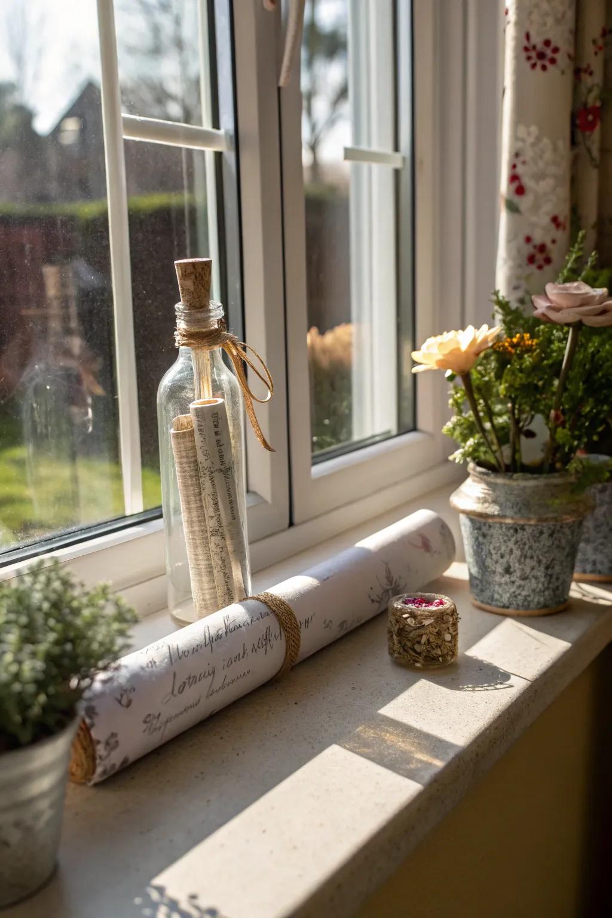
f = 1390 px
Taking depth into account, what's the distance between the rolled paper scroll inside bottle at (220, 498) and the rolled paper scroll on windowsill at (250, 645)?

Looks like 11.1 cm.

teleop here, will the small jar with dried herbs at (423, 630) fit between the pads at 8.6 cm open? Yes or no?

yes

longest dimension the twine bow on bottle at (236, 363)

11.2 cm.

How wide should I open the fingers to get around the rolled paper scroll inside bottle at (220, 498)?

roughly 2.3 cm

What gripper opening do I need for the glass bottle at (173, 404)?

Approximately 5.8 cm.

What would the rolled paper scroll inside bottle at (220, 498) measure tip to tip?

Probably 14.4 cm.

